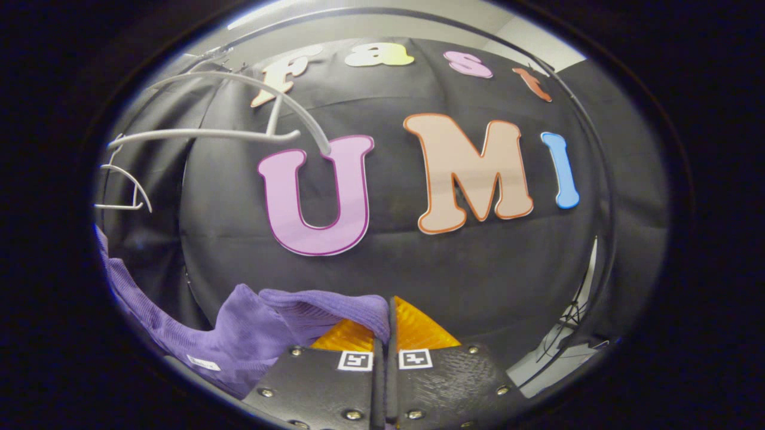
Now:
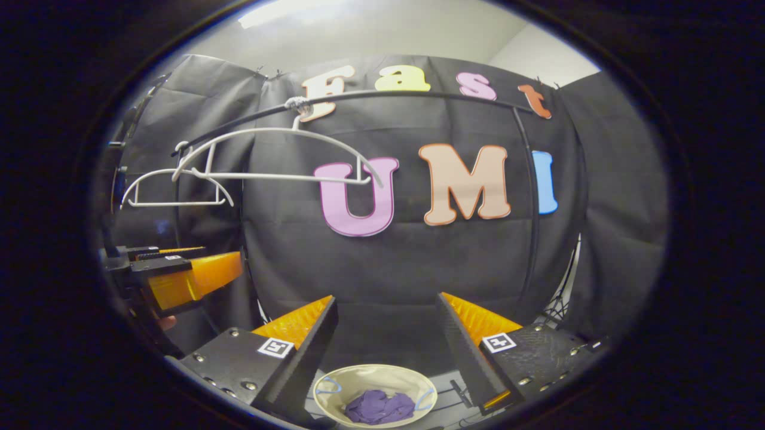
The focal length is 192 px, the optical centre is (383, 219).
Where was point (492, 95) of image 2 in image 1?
[488, 73]
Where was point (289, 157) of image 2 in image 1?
[233, 151]
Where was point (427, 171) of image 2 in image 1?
[417, 152]
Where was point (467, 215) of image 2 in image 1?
[481, 215]
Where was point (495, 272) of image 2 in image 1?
[518, 291]
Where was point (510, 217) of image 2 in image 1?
[531, 215]
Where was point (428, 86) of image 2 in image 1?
[411, 58]
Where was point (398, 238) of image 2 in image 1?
[380, 257]
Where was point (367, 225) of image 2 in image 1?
[331, 239]
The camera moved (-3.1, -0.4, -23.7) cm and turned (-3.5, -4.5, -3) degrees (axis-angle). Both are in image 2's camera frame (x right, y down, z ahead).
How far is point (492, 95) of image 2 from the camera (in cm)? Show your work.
In image 1: (488, 73)
Lens distortion: too large to triangulate
Depth by eye ≈ 61.3 cm
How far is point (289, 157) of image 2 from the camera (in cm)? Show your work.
In image 1: (233, 151)
Lens distortion: too large to triangulate
Depth by eye ≈ 65.9 cm
